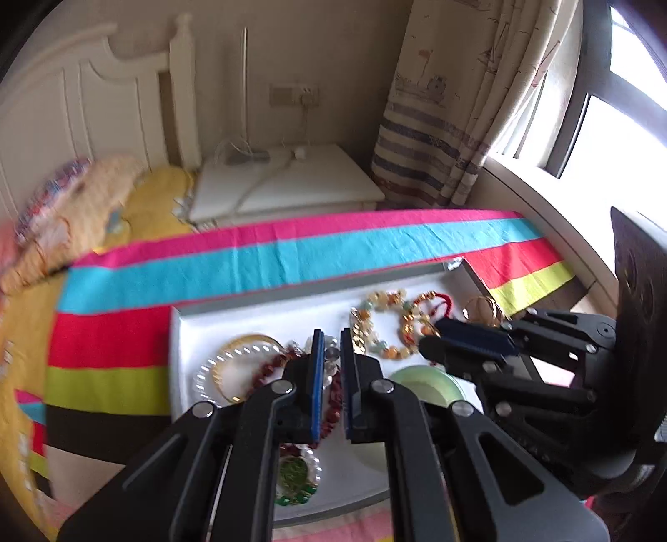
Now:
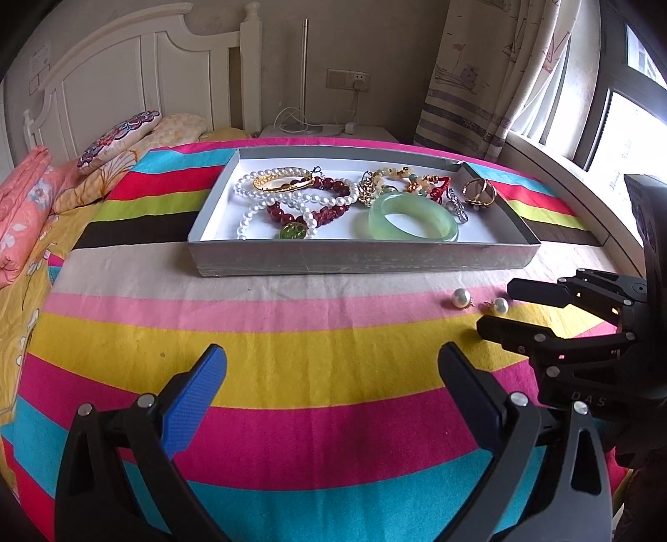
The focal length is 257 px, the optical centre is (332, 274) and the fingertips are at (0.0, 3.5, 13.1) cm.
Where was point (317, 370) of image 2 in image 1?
out of view
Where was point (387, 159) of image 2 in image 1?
[372, 282]
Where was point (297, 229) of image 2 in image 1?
[295, 465]
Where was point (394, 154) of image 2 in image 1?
[382, 275]
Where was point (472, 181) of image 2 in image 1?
[477, 300]
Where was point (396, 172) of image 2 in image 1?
[385, 297]
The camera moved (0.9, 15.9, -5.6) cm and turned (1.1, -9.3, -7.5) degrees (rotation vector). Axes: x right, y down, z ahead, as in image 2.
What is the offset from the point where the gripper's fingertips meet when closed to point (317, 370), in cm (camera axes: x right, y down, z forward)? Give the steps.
Same point in image 1: out of view, so can't triangulate
Estimated depth ≈ 13.1 cm
Right of the camera ≈ -0.8 cm
Down from the camera ≈ 5.1 cm
Offset = (right, down, depth) − fingertips = (-0.8, 5.1, 13.1) − (0.0, 3.5, 13.1) = (-0.8, 1.6, 0.0) cm
Would the fingertips close on that exact spot? maybe
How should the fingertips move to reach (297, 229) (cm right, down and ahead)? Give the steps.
Same point in image 1: (295, 465)
Lens distortion: too large to triangulate
Estimated depth ≈ 19.1 cm
Right of the camera = (x − centre x) × depth ÷ focal length = (297 − 332) × 19.1 ÷ 257 = -2.6 cm
Down from the camera = (y − centre y) × depth ÷ focal length = (229 − 274) × 19.1 ÷ 257 = -3.3 cm
Offset = (right, down, depth) − fingertips = (-2.6, -3.3, 19.1) − (0.0, 3.5, 13.1) = (-2.6, -6.8, 6.0) cm
Would the fingertips close on that exact spot? no
